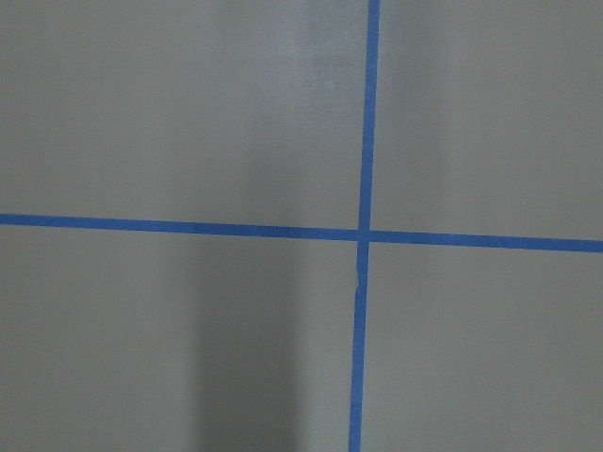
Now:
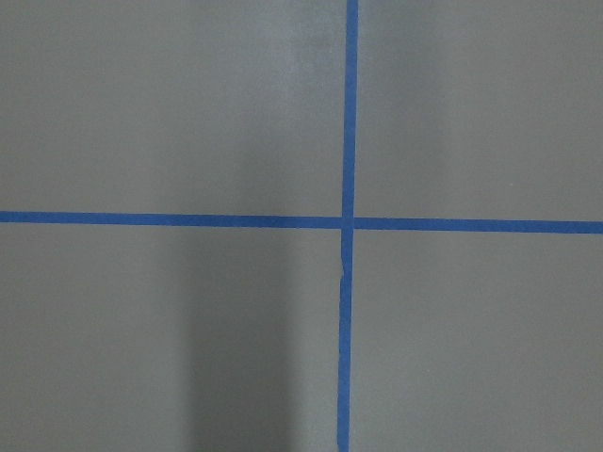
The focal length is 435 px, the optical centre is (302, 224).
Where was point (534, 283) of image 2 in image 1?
[543, 299]
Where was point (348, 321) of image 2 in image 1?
[362, 331]
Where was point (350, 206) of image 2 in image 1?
[366, 219]
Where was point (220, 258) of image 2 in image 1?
[239, 266]
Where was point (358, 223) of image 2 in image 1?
[374, 236]
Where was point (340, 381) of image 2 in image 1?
[353, 390]
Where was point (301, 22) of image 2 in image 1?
[323, 40]
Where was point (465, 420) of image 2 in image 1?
[474, 430]
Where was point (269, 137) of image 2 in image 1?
[290, 151]
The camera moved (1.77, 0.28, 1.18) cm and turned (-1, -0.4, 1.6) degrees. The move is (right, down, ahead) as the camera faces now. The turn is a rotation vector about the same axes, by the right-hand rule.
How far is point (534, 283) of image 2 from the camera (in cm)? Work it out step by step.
In image 1: (543, 299)
Lens distortion: small
Corrected for the turn = (543, 299) rotated by (1, 0.4, -1.6) degrees = (548, 285)
Shift in x = 548 − 534 = 14 px
Pixels from centre = 548 − 302 = 246 px
Depth = (focal length × move right − pixels from centre × move ahead) / shift = (435 × 1.77 − 246 × 1.18) / 14 = (769.95 − 290.28) / 14 = 479.67 / 14 = 34.3 cm
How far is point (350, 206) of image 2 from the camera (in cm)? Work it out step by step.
In image 1: (366, 219)
Lens distortion: small
Corrected for the turn = (366, 219) rotated by (1, 0.4, -1.6) degrees = (369, 210)
Shift in x = 369 − 350 = 19 px
Pixels from centre = 369 − 302 = 67 px
Depth = (focal length × move right − pixels from centre × move ahead) / shift = (435 × 1.77 − 67 × 1.18) / 19 = (769.95 − 79.06) / 19 = 690.89 / 19 = 36.4 cm
